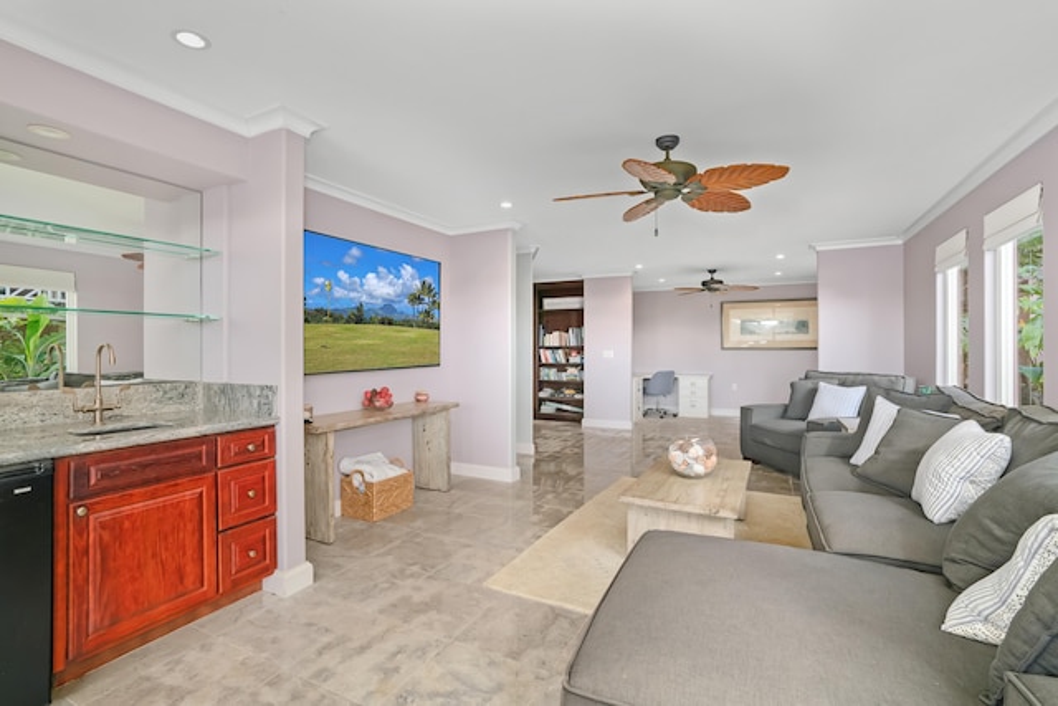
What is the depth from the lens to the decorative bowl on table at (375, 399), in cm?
386.7
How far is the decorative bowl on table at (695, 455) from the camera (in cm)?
301.6
